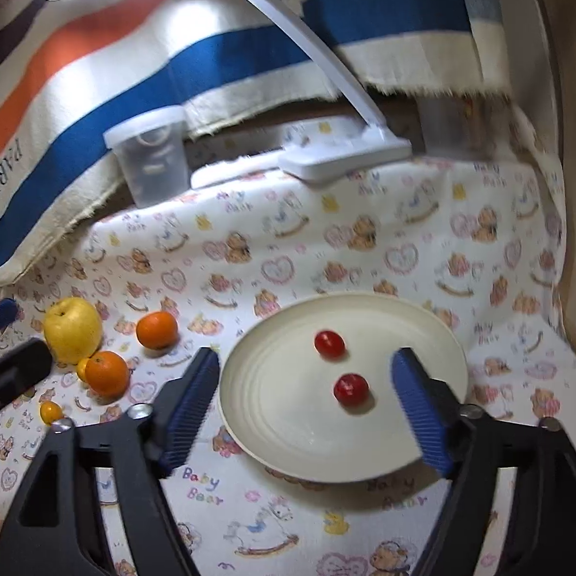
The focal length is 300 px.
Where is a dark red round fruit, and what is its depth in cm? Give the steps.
Position in the image: (350, 391)
Endpoints: (333, 390), (369, 390)
Span in the image = 369 - 333 = 36 px
Real span ≈ 2.6 cm
Depth = focal length · real span / span in the image = 300 · 2.6 / 36 = 21.7 cm
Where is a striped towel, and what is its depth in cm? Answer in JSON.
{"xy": [216, 68], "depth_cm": 25.4}
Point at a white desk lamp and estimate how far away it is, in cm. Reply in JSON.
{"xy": [315, 164], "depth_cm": 25.1}
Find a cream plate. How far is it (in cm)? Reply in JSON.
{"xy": [280, 408], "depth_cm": 21.7}
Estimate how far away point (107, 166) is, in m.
0.300
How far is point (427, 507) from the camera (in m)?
0.129
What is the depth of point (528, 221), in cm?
25.8
